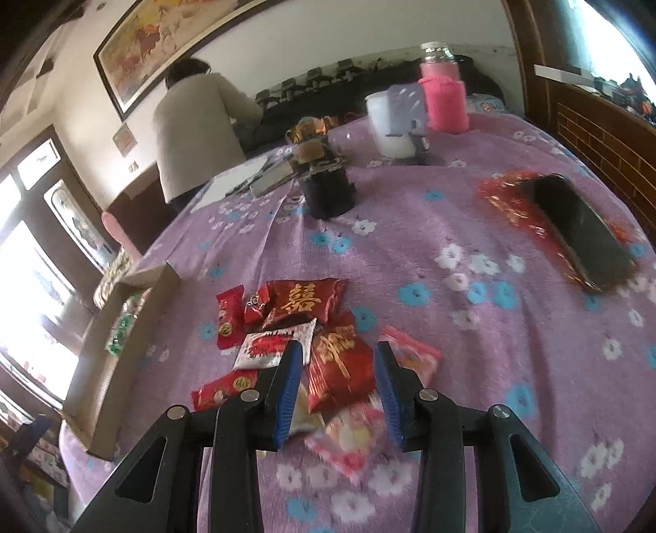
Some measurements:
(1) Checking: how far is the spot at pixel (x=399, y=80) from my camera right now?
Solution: 101.0 cm
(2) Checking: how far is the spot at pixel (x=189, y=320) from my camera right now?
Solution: 26.8 cm
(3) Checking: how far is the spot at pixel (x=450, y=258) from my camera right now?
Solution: 19.9 cm
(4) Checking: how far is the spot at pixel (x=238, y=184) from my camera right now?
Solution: 53.8 cm
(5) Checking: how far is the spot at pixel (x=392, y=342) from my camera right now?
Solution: 16.6 cm
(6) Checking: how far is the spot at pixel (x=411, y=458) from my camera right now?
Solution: 11.6 cm
